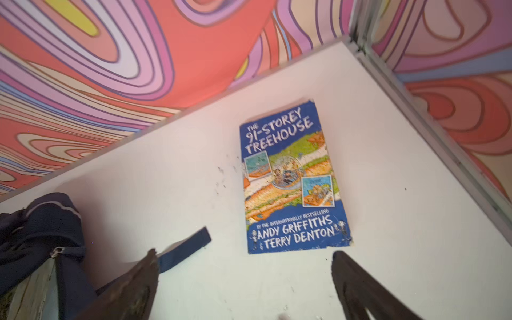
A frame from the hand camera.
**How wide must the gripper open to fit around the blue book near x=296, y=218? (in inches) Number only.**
5.3

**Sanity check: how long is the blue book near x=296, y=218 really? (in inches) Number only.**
8.2

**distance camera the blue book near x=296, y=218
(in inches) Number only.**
9.7

